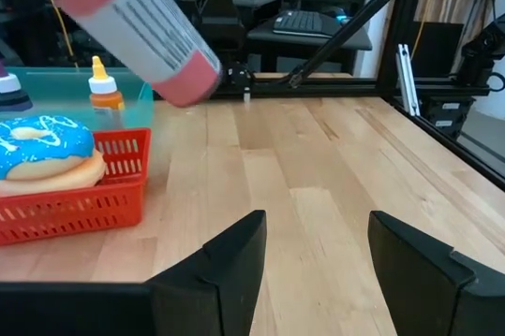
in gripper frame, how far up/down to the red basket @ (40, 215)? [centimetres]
7 down
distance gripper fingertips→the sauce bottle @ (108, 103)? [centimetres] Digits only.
36
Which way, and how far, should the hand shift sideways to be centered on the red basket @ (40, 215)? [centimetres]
22 to the left
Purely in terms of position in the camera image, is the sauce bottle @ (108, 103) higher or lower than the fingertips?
Higher
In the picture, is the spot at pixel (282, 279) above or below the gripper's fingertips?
Below
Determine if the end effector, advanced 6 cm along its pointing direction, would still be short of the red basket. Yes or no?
Yes
